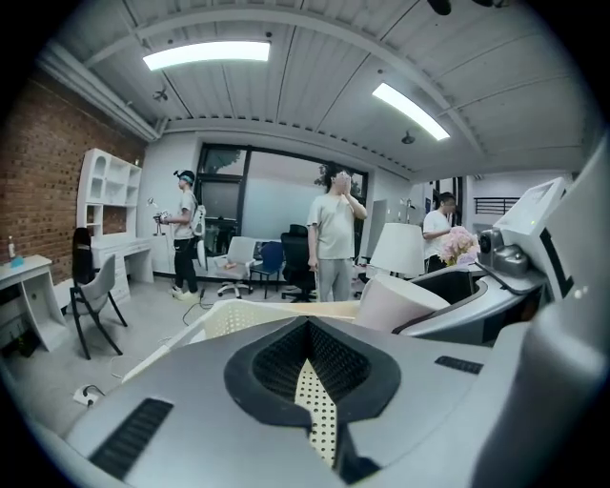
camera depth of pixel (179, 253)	1.51 m.
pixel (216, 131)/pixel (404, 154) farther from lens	Pixel (404, 154).
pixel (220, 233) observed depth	2.53 m.
